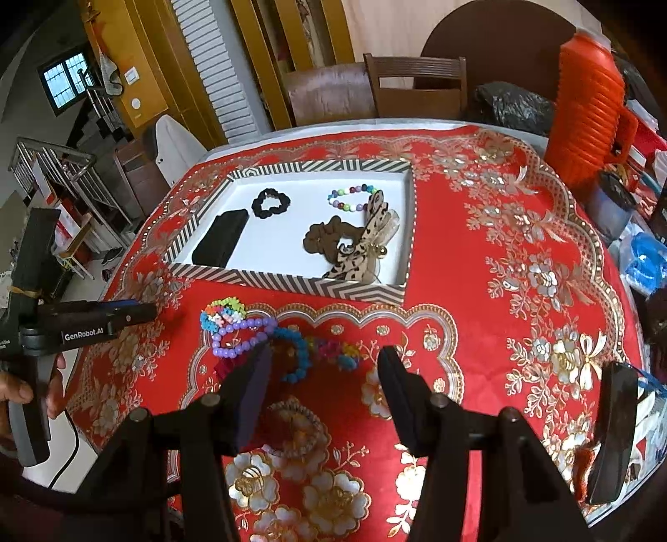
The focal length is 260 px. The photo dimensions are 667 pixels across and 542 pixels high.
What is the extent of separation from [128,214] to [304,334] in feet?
8.219

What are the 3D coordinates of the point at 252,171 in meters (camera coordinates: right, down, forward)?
(-0.128, -0.210, 0.425)

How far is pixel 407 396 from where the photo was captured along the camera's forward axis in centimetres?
8.2

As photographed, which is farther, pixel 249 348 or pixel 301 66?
pixel 301 66

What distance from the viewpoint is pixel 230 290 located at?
30.7cm

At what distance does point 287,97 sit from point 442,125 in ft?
2.582

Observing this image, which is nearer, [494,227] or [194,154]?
[494,227]

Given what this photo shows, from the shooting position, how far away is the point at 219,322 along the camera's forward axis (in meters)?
0.271

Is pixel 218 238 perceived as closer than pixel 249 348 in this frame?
No

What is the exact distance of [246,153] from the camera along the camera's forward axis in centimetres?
57.1

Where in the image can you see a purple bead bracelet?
(238, 338)

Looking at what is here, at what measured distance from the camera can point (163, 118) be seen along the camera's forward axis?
73.2 cm

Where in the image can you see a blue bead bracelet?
[298, 350]

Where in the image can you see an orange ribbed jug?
(588, 109)

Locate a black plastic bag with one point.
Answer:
(513, 106)

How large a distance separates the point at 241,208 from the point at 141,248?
24.6 centimetres

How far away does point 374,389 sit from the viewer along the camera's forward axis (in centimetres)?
20.7

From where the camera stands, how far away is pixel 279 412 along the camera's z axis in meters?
0.207

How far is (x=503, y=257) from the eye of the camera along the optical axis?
252mm

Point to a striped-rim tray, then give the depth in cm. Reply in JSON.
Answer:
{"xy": [292, 284], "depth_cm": 26.5}

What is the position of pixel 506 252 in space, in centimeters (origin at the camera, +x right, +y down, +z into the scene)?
(22.9, -4.1, 25.5)

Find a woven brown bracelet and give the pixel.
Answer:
[296, 430]

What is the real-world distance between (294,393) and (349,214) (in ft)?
0.787
